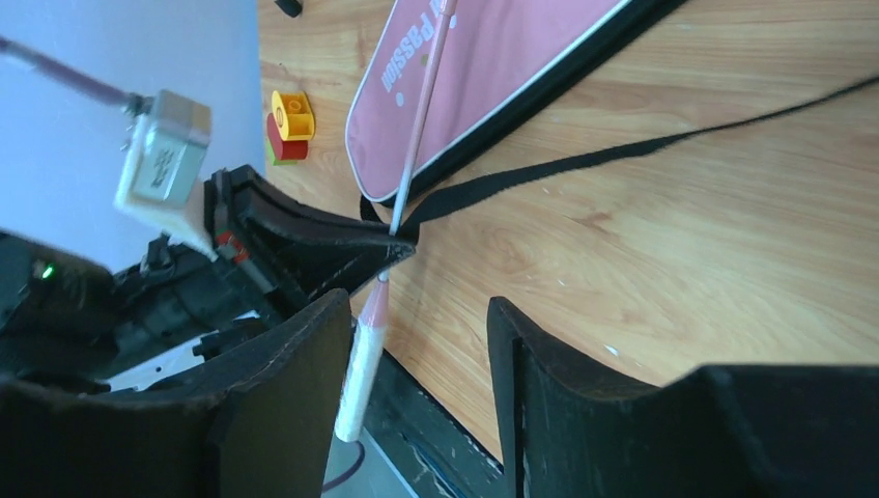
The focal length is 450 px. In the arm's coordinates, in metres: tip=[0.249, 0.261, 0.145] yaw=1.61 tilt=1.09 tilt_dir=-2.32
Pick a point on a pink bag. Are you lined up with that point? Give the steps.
Pink bag: at (526, 46)
Spot straight below the gripper: (628, 251)
Gap right in the image ≈ -0.057 m
Gap up in the image ≈ 0.105 m
Image right, in the arm's axes = (cos(yaw), sin(yaw)) = (cos(1.61), sin(1.61)) = (-0.039, 0.999)
Image up, in the arm's axes = (-sin(yaw), cos(yaw)) = (-0.999, -0.039)
Move = gap right * image right + gap up * image up = -0.057 * (-0.039, 0.999) + 0.105 * (-0.999, -0.039) = (-0.103, -0.061) m
Goal = tip + move = (0.249, 0.261) + (-0.103, -0.061) = (0.146, 0.200) m
Length of the move = sqrt((-0.103)^2 + (-0.061)^2) = 0.120 m
Lined up (within 0.02 m)? 0.120 >= 0.02, so no
